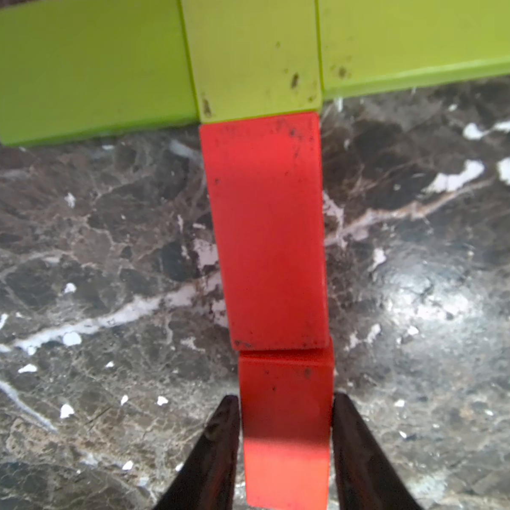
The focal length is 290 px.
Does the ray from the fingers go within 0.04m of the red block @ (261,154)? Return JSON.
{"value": false}
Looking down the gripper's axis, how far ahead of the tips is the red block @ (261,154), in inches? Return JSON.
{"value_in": 0.4}
